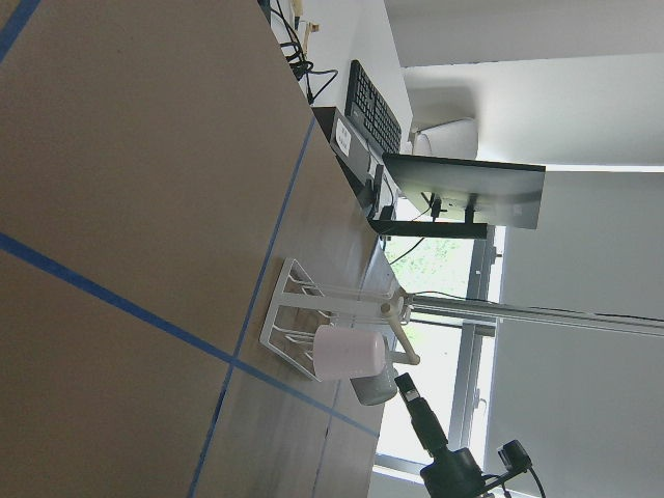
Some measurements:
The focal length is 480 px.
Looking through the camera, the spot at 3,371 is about 33.9 centimetres away.
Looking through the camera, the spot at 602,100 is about 221.3 centimetres away.
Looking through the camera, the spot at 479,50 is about 218.7 centimetres away.
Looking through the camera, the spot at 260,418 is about 68.4 centimetres away.
